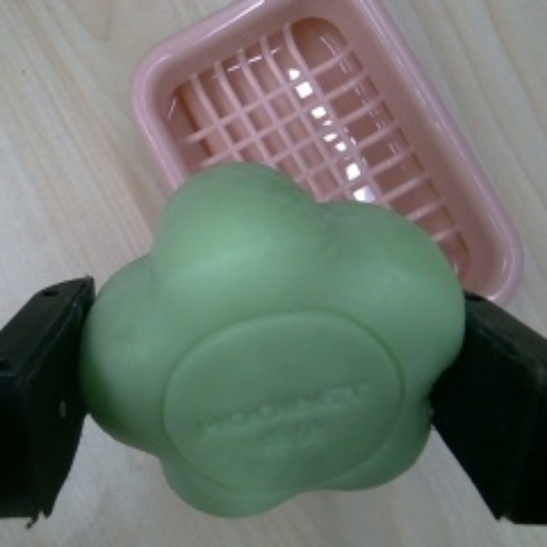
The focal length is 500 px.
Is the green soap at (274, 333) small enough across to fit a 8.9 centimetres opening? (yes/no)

Yes

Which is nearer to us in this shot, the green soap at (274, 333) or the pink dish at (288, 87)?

The green soap

